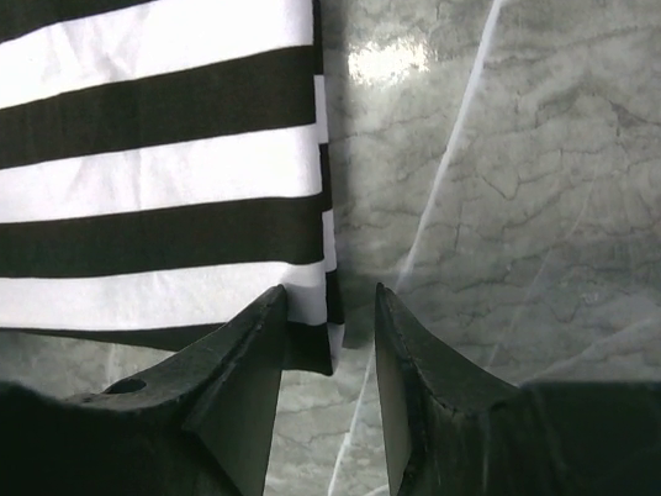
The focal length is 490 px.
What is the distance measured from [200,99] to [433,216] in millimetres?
75

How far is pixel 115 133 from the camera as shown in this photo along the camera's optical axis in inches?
6.05

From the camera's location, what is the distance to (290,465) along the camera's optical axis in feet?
0.611

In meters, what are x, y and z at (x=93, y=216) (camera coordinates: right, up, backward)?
(-0.081, 0.011, -0.166)

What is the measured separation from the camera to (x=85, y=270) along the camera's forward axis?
0.567 feet

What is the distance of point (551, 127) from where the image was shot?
0.390ft

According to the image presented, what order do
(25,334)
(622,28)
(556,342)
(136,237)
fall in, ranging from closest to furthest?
(622,28)
(556,342)
(136,237)
(25,334)

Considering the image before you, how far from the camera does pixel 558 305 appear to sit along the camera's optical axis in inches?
5.16

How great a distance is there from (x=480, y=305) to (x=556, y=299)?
0.82 inches

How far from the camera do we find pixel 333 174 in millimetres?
145

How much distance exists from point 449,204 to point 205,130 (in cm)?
7.4

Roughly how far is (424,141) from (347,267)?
0.046 m

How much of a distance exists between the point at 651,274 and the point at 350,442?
4.34 inches

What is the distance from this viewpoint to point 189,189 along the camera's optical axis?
0.150 m

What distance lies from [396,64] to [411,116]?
1.4 cm

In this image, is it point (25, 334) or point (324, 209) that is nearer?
point (324, 209)

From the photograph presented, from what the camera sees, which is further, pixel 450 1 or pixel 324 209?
pixel 324 209

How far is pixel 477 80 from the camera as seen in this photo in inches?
4.80

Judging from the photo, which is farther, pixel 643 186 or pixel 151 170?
pixel 151 170

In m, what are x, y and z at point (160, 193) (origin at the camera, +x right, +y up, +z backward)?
(-0.053, 0.017, -0.154)

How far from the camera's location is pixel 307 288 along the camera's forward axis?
0.470ft

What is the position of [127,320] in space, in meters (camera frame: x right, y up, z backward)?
(-0.070, -0.025, -0.170)

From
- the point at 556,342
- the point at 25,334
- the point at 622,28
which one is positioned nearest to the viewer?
the point at 622,28
